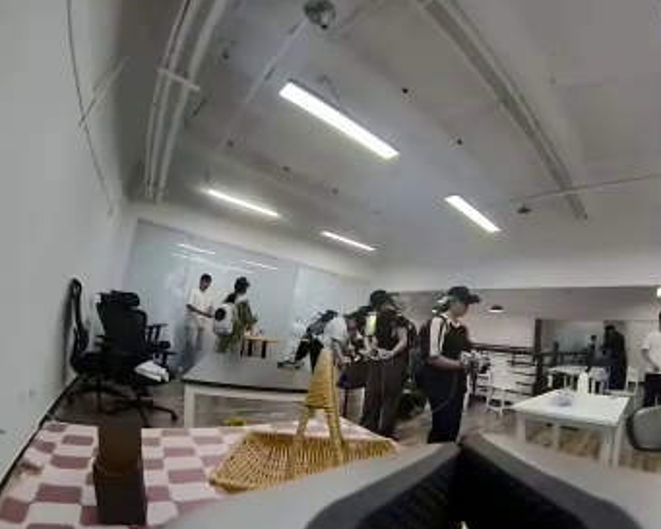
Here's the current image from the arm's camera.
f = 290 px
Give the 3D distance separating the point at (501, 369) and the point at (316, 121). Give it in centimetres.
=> 428.5 cm
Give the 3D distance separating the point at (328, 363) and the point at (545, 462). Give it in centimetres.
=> 24.0 cm
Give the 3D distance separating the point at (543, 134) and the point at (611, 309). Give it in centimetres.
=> 313.3 cm
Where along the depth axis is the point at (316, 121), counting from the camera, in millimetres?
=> 3796 mm
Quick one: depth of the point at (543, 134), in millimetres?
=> 2381 mm
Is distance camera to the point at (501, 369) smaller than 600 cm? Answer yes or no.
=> yes
